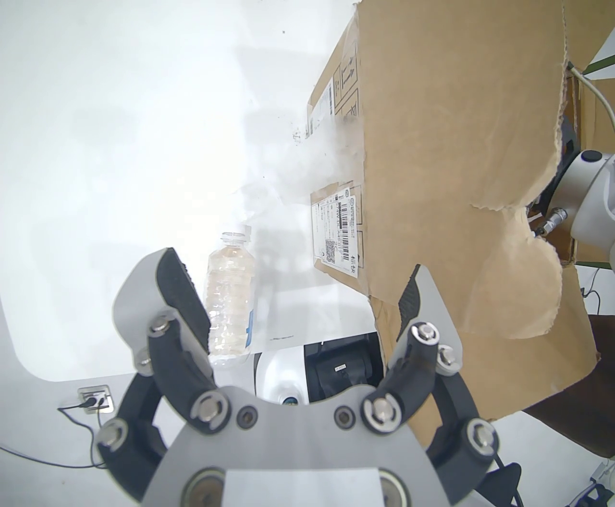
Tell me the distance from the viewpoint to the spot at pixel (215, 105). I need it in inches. 13.8 in
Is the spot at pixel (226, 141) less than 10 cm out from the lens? no
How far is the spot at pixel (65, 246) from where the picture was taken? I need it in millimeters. 321 mm
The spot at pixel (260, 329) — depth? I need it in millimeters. 383 mm
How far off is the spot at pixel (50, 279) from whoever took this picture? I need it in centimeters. 31.8 cm
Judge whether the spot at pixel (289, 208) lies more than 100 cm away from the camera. no
